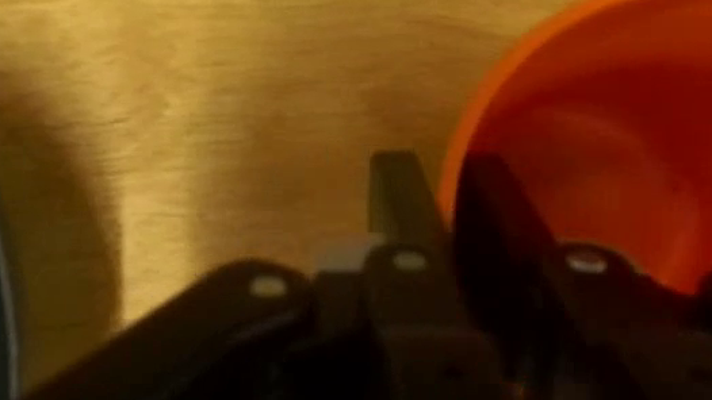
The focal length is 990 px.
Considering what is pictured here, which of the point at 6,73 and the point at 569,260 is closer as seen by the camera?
the point at 569,260

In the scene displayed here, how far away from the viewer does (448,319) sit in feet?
0.38

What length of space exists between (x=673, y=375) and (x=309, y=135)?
0.14 meters

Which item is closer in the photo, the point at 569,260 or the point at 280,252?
the point at 569,260

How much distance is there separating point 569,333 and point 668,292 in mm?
20

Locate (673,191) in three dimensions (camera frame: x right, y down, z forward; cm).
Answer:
(6.7, -0.2, 21.8)

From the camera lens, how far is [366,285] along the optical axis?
0.409 ft

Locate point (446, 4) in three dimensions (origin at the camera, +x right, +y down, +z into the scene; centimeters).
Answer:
(2.1, -4.6, 23.4)

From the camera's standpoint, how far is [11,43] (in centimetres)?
22.6

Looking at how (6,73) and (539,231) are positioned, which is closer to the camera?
(539,231)

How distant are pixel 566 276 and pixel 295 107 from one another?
11.5cm

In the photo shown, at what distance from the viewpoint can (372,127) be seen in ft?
0.77

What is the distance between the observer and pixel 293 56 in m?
0.23

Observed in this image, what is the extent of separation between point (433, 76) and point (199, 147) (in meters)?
0.06

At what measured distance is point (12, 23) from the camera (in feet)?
0.74

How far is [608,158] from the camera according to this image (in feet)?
0.73

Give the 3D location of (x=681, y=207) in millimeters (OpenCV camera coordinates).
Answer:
(68, 1, 218)

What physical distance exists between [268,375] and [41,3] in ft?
0.47

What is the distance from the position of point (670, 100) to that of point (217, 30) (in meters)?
0.10

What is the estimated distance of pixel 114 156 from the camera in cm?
22.9

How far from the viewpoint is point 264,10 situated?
0.755 feet
